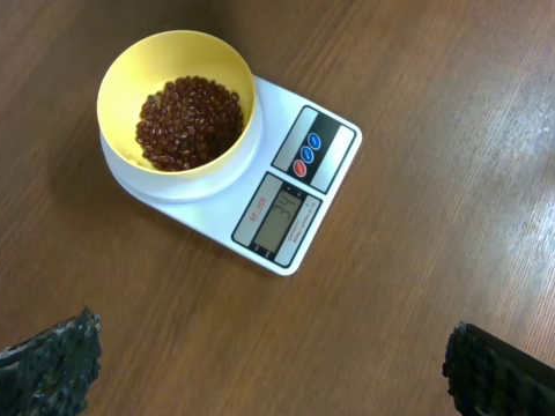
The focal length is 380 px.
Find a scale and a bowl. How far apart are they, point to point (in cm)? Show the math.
Scale: pixel (257, 206), depth ≈ 32.4 cm
Bowl: pixel (177, 53), depth ≈ 31.0 cm
Difference across the image ≈ 14.3 cm
Depth difference = 32.4 - 31.0 = 1.4 cm
Total distance = sqrt(difference across the image^2 + depth difference^2) = sqrt(14.3^2 + 1.4^2) = 14.4 cm
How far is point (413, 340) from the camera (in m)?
0.315
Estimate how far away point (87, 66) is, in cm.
38.8
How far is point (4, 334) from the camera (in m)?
0.324
